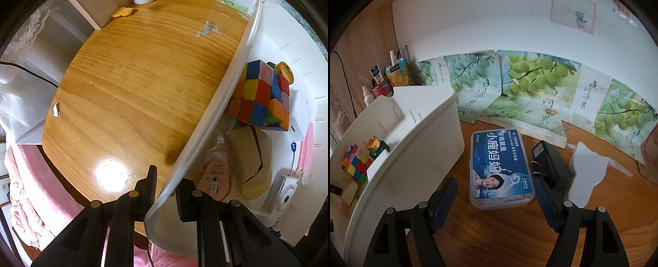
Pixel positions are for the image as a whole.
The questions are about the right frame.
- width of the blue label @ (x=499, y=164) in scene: 51 millimeters
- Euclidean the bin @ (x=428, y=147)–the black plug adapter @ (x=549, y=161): 115 millimeters
